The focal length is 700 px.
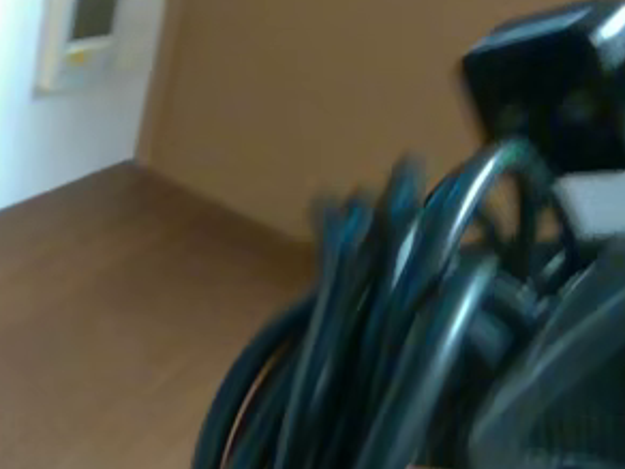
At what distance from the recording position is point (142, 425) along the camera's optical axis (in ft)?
1.77

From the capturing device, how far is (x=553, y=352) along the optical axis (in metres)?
0.15

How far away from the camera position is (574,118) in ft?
0.65

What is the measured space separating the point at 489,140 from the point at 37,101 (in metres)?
0.63

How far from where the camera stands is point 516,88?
0.20 metres

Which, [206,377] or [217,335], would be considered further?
[217,335]

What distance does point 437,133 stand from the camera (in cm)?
83.9

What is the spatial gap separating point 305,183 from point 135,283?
0.958 ft

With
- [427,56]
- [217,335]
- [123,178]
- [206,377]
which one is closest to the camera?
[206,377]

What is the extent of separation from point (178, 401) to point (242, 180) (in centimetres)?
42.4

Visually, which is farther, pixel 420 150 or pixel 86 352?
pixel 420 150

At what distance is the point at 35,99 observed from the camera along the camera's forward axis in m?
0.72

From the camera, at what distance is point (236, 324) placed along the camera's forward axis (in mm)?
710

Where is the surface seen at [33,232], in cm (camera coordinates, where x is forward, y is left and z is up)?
(73.1, 30.7, 0.3)

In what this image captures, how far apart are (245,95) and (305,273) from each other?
248mm

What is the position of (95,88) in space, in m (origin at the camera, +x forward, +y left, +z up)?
(0.828, 0.266, 0.178)

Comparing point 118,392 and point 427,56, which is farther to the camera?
point 427,56

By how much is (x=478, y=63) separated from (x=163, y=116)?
808mm

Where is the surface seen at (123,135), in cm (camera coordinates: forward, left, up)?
(93.4, 26.1, 13.5)

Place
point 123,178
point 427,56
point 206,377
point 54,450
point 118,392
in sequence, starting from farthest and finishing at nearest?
point 123,178
point 427,56
point 206,377
point 118,392
point 54,450

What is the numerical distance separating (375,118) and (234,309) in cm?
29.7

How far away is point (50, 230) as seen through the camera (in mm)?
743

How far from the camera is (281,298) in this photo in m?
0.78
